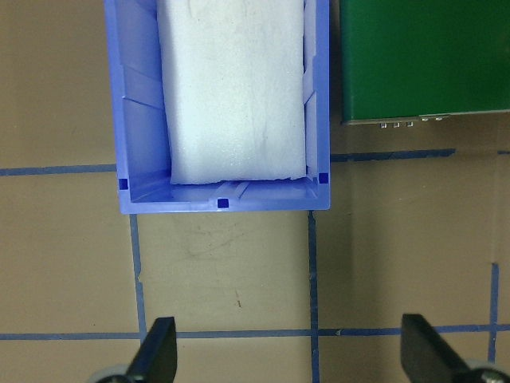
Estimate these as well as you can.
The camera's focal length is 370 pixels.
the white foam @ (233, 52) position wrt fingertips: Left 4.3 cm, up 19.0 cm and forward 29.5 cm
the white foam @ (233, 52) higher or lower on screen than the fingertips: Higher
